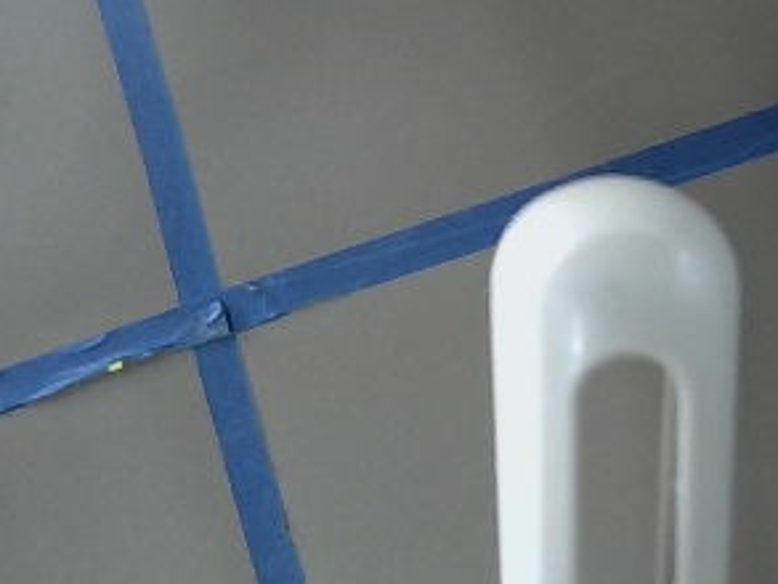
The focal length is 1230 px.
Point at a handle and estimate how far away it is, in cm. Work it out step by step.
Location: (614, 269)
Endpoints: (500, 532), (728, 532)
Apparent size = 728 − 500 = 228 px
Physical size ≈ 2.5 cm
Distance from the camera = focal length × physical size / apparent size = 1230 × 2.5 / 228 = 13.5 cm
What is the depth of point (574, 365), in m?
0.13
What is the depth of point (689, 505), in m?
0.13
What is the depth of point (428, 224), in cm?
27.2
